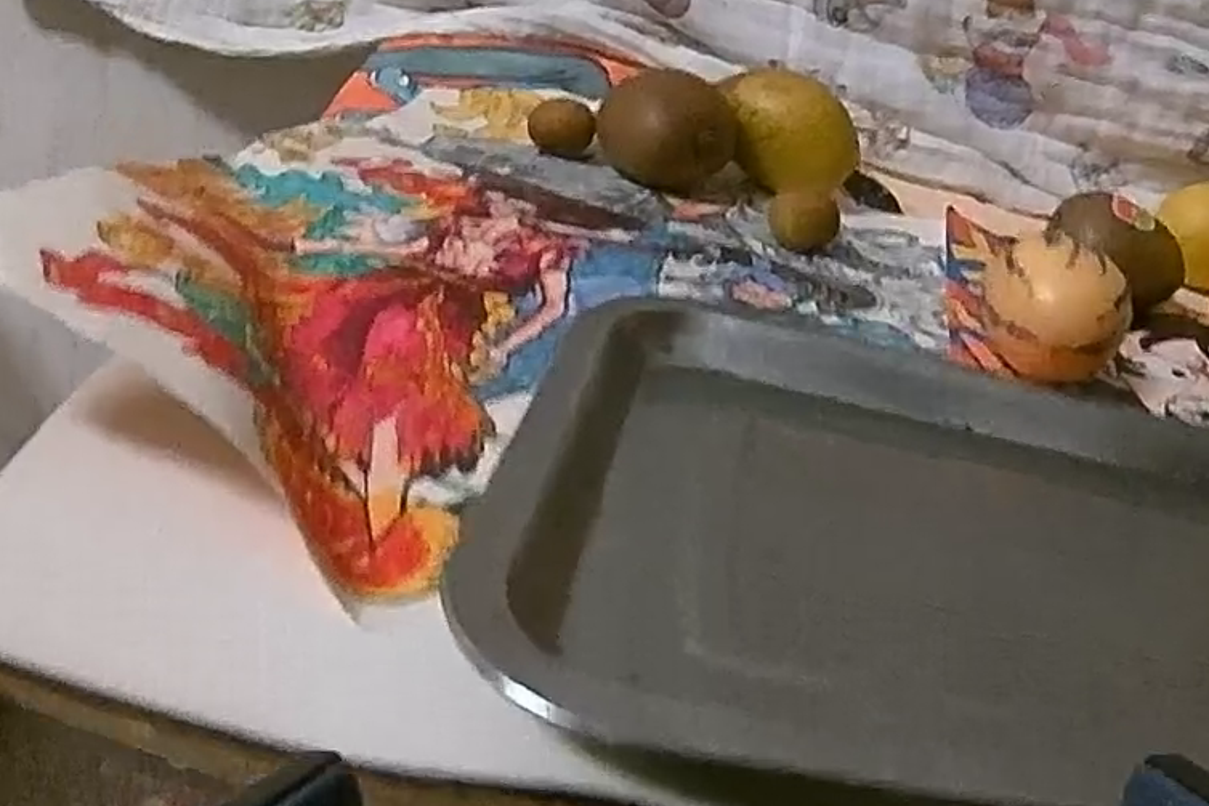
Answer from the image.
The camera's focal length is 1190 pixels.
1. What's the brown kiwi at x=664, y=127's width?
2.3 in
2. What is the true 3D distance from the brown kiwi at x=664, y=127 to the yellow-green fruit at x=797, y=133?
2.6 in
3. Tell me the distance between the camera and the yellow-green fruit at x=797, y=133.
20.1 in
4. How far away does the brown kiwi at x=664, y=127 sit from the point where this was shot?
18.8 in
